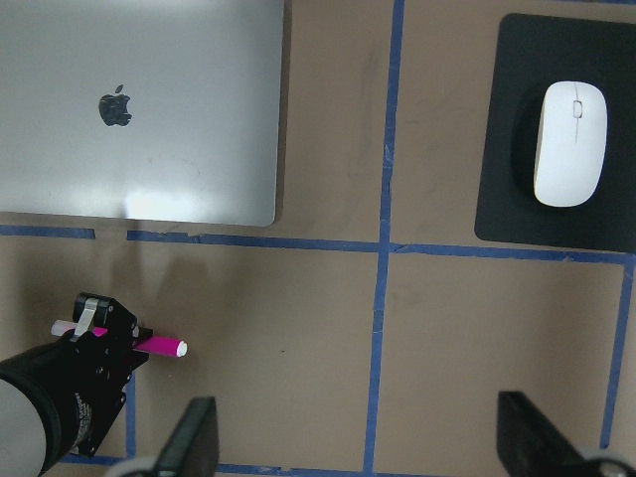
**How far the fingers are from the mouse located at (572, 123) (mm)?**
358

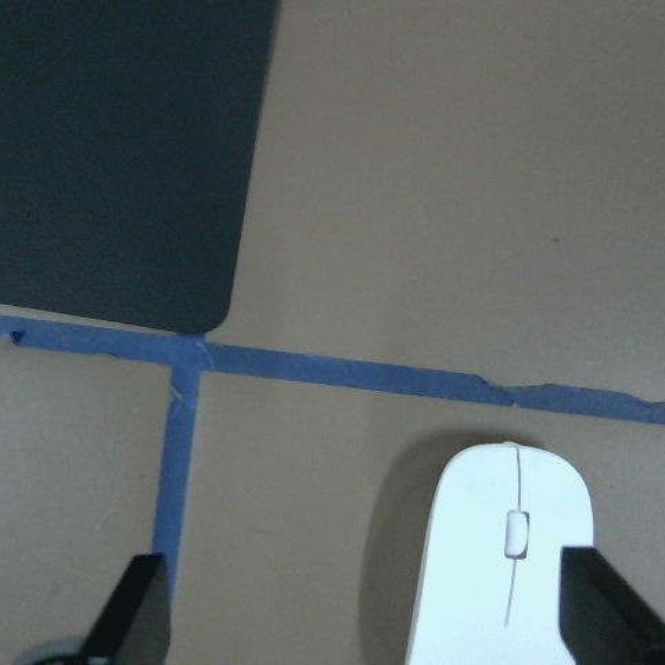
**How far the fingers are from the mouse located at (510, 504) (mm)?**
75

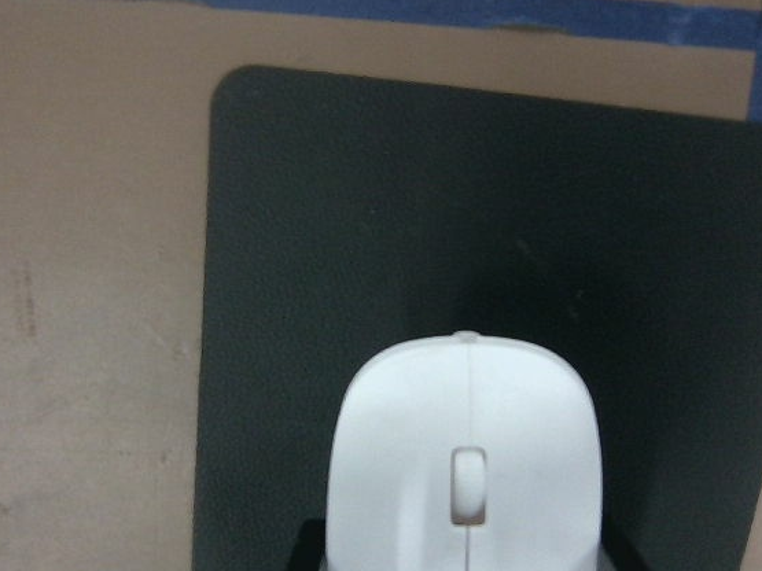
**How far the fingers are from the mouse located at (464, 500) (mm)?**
35

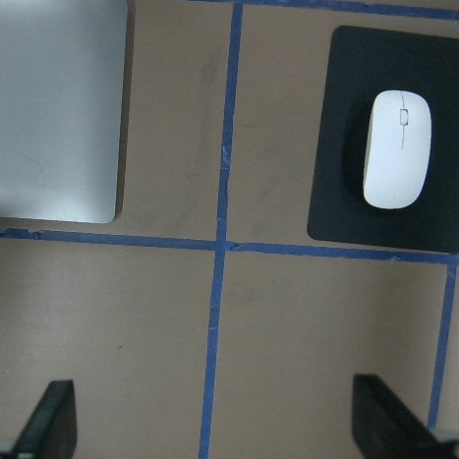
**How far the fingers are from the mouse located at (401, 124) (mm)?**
361

